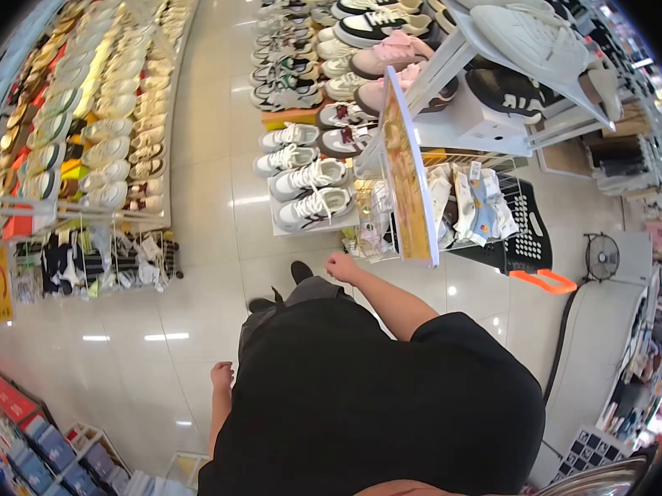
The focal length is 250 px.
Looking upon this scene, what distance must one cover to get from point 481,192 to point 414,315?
0.526 m

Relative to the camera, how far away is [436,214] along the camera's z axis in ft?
2.203

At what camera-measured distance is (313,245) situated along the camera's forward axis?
4.579 feet

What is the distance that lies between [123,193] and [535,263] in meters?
1.960

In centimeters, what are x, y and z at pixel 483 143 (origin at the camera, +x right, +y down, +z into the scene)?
(39.4, -27.8, 52.9)

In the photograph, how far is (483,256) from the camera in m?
0.894

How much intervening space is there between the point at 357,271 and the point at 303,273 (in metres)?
0.890

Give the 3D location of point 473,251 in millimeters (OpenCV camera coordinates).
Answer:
(561, 8, 889)

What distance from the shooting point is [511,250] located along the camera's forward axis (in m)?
1.200

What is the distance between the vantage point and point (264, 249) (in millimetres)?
1393

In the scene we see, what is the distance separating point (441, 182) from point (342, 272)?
15.97 inches

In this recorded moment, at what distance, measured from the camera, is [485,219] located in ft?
2.249

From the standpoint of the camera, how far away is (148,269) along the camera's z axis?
1007 mm

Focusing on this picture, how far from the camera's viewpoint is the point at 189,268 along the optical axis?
150.4cm

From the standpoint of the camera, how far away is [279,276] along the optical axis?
1435mm

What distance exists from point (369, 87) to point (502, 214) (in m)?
0.597

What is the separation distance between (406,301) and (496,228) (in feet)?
1.718

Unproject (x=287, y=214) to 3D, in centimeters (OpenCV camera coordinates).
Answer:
(-13.4, -10.5, 77.9)
